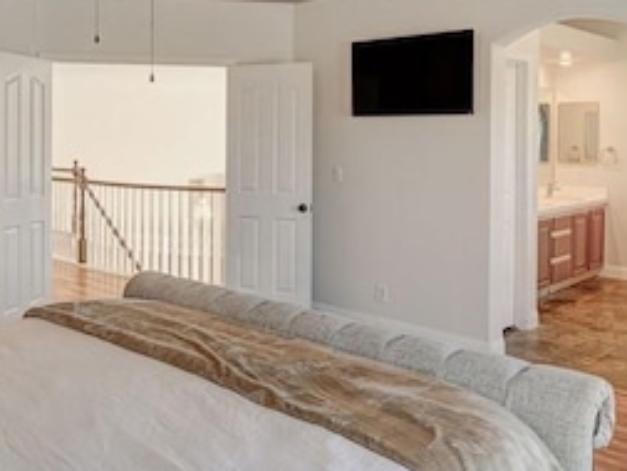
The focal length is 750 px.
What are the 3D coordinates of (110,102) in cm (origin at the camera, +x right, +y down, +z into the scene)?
(-284, -185, 1002)

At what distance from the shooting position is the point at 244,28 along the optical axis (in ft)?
17.9

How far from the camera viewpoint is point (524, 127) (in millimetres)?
5543

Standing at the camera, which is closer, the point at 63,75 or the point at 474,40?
the point at 474,40

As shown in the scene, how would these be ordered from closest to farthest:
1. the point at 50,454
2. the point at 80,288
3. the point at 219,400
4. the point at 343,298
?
the point at 50,454 < the point at 219,400 < the point at 343,298 < the point at 80,288

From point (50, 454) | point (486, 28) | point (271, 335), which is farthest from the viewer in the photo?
point (486, 28)

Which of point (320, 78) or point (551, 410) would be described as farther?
point (320, 78)

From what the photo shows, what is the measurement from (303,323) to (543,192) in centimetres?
577

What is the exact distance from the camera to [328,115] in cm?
555

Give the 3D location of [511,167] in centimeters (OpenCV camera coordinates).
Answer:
(134, -49, 533)

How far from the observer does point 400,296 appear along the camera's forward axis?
5.35 m

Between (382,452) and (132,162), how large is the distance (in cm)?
902

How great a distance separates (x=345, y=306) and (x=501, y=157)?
157 centimetres

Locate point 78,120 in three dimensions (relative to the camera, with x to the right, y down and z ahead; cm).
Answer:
(-330, -161, 1002)

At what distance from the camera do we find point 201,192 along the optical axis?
692 cm

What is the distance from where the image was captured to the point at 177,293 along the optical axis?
3.05m

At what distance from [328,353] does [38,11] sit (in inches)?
139

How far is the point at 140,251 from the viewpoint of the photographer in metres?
7.46

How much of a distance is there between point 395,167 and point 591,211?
2880 mm

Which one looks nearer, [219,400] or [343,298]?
[219,400]

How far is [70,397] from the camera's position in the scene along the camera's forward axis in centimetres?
204

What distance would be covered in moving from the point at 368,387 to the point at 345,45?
3.72 metres

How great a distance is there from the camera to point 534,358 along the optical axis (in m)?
5.08
